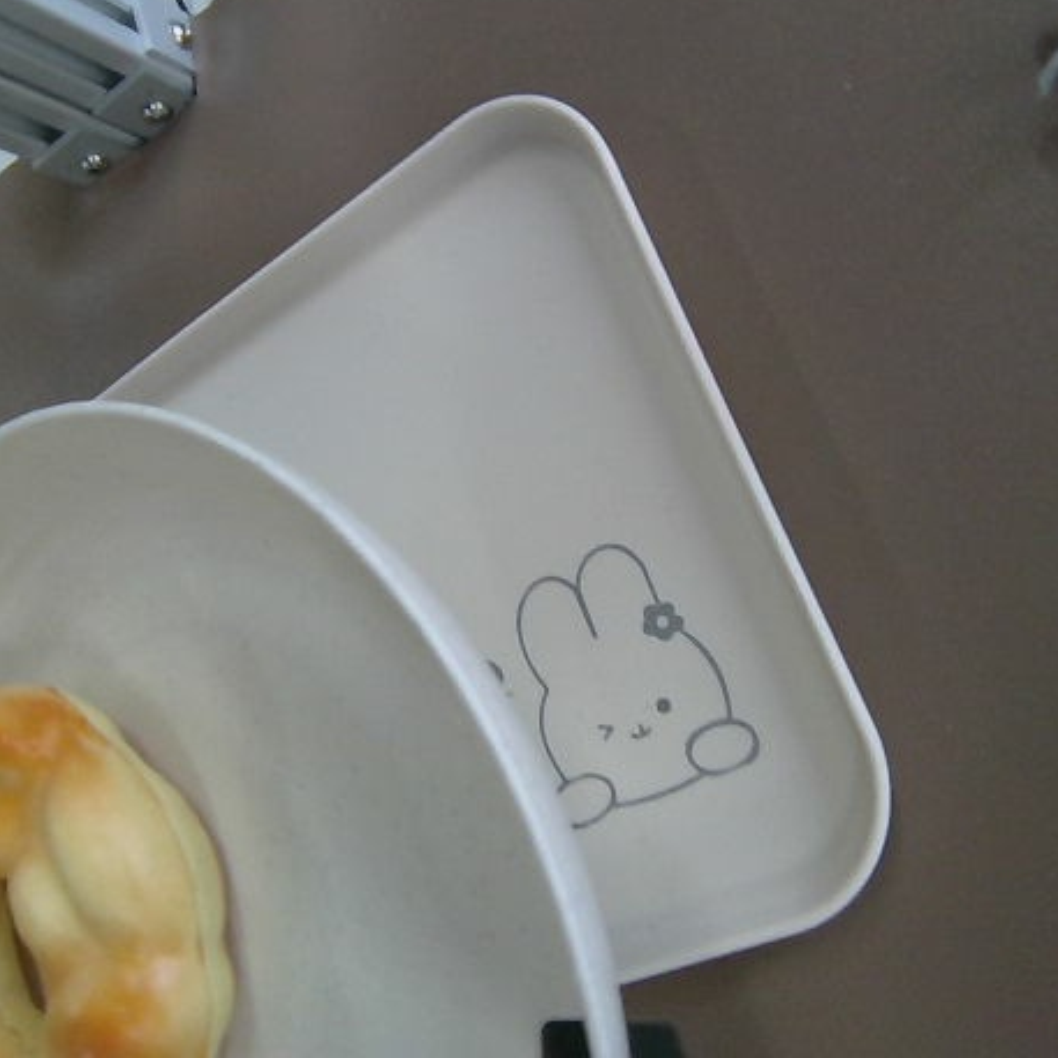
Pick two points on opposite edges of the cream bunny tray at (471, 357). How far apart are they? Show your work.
Real size: about 23.2 cm
Opposite edges: (321, 228), (848, 898)
Size in pixels = sqrt((848 - 321)^2 + (898 - 228)^2) = 852 px
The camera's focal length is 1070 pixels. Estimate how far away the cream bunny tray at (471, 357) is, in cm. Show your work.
Depth = focal length * real size / size in pixels = 1070 * 23.2 / 852 = 29.1 cm
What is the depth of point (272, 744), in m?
0.192
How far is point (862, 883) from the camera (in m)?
0.231
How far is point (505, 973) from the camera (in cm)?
16.7
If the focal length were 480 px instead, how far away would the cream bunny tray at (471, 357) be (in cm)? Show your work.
Depth = focal length * real size / size in pixels = 480 * 23.2 / 852 = 13.1 cm
